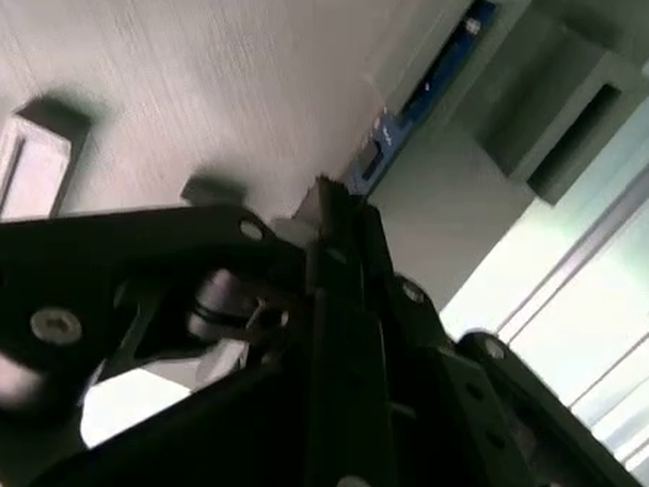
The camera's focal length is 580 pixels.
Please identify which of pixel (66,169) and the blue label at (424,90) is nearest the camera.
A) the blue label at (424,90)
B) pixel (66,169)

A)

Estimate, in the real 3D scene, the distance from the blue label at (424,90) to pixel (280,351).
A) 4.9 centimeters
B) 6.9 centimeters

B)

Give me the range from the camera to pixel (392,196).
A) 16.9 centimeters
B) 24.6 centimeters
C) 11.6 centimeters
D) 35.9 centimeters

A)

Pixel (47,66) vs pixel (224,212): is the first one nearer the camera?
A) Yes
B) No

B)

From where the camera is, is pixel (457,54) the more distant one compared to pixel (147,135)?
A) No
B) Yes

A)

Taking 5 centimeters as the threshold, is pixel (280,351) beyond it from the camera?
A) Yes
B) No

A)

